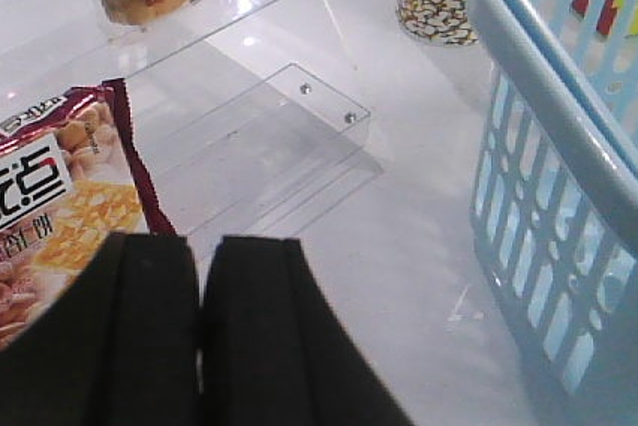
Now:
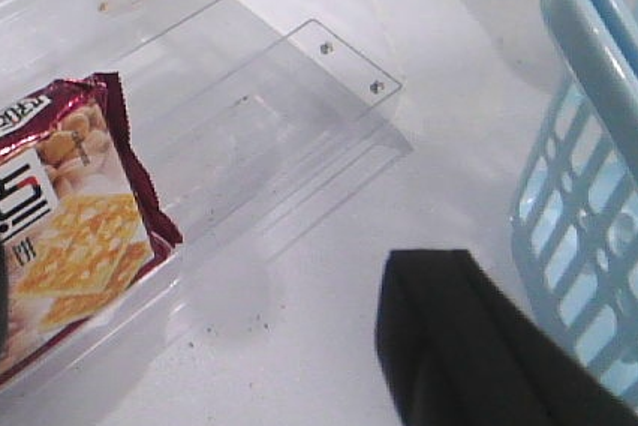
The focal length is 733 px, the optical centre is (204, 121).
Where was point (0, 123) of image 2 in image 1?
[25, 117]
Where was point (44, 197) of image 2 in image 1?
[60, 177]
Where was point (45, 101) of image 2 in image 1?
[63, 99]
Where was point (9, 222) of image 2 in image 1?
[31, 197]
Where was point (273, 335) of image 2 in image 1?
hidden
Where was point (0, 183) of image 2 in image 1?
[25, 160]
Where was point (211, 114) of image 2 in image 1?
[205, 146]
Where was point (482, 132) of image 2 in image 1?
[446, 157]
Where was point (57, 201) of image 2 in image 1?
[71, 183]
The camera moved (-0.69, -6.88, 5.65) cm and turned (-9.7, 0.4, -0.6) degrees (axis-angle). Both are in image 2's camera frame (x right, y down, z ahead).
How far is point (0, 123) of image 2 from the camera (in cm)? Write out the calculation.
In image 1: (25, 117)
Lens distortion: small
Without the rotation = (25, 117) rotated by (9.7, -0.4, 0.6) degrees = (17, -10)
Shift in y = -10 - 123 = -133 px
Pixels from centre = -10 - 121 = -131 px
Depth = (focal length * move down - pixels from centre * move ahead) / shift = (733 * (-6.88) - (-131) * 5.65) / (-133) = (-5043.04 - (-740.15)) / (-133) = -4302.89 / (-133) = 32.4 cm
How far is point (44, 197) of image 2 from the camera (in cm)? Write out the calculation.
In image 1: (60, 177)
Lens distortion: small
Without the rotation = (60, 177) rotated by (9.7, -0.4, 0.6) degrees = (55, 51)
Shift in y = 51 - 197 = -146 px
Pixels from centre = 51 - 121 = -70 px
Depth = (focal length * move down - pixels from centre * move ahead) / shift = (733 * (-6.88) - (-70) * 5.65) / (-146) = (-5043.04 - (-395.5)) / (-146) = -4647.54 / (-146) = 31.8 cm
